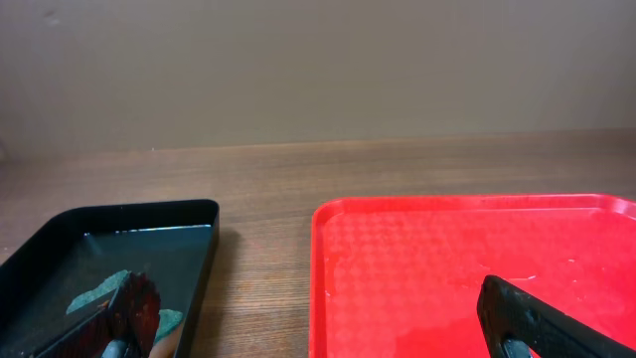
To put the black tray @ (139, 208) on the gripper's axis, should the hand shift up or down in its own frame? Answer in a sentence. To aim directly at the black tray @ (139, 208), the end effector must shift, in its own frame, down.
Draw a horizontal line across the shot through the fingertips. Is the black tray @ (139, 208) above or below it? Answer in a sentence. In the shot, the black tray @ (139, 208) is above the fingertips.
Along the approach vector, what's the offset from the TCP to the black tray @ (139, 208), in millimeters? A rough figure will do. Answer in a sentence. The gripper's remaining advance to be level with the black tray @ (139, 208) is 246 mm.
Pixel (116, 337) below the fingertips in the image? Yes.
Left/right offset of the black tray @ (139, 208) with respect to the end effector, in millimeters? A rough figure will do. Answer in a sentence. Measured left/right from the fingertips, the black tray @ (139, 208) sits 206 mm left.
